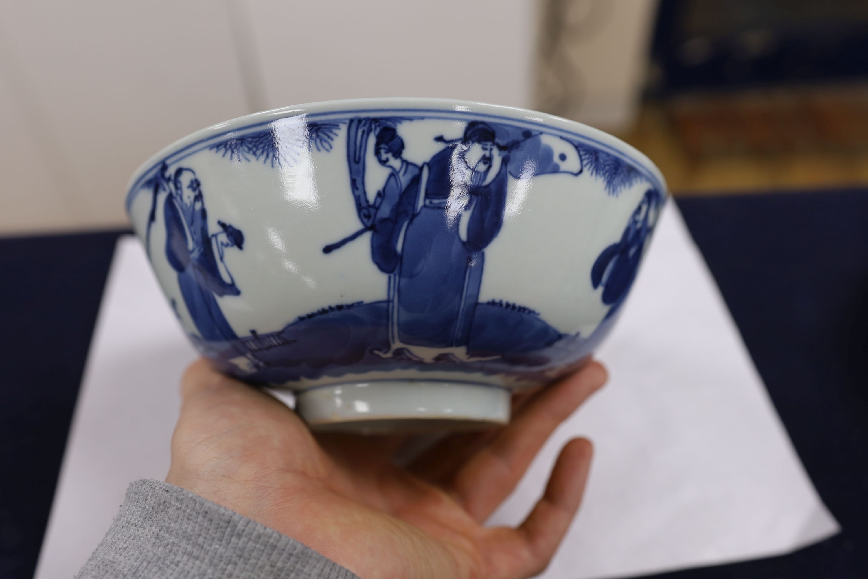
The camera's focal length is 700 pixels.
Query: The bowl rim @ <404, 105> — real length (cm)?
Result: Roughly 18.0 centimetres.
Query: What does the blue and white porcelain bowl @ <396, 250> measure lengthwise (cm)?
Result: Roughly 18.9 centimetres.
